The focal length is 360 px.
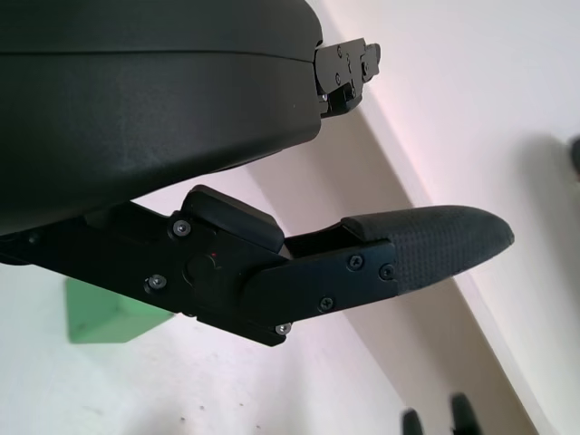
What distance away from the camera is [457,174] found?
57.1 centimetres

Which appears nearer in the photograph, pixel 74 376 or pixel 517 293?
pixel 74 376

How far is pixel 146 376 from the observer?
24.5cm

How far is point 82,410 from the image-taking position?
0.198 meters

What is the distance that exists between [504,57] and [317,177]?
336 mm

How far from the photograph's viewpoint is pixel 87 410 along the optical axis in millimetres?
201

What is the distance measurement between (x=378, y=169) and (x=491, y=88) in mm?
211

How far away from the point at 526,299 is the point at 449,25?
0.484m

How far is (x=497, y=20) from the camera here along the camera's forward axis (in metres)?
0.524

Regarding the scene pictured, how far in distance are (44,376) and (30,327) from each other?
1.10 inches

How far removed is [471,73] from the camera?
53.8 cm

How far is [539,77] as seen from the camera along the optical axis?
54.8 cm

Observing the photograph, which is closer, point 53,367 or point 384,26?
point 53,367

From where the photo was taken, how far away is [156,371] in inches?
9.99

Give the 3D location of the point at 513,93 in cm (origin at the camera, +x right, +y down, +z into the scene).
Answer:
(34.9, -18.8, 54.9)

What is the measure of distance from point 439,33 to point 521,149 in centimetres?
22.9

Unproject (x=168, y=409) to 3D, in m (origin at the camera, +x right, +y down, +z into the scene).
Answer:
(-0.085, 0.137, 0.248)

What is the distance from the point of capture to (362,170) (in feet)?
1.887

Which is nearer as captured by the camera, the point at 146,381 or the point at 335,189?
the point at 146,381

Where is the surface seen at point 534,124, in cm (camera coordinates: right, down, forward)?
(39.1, -14.4, 56.3)

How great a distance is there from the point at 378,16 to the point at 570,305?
23.98 inches
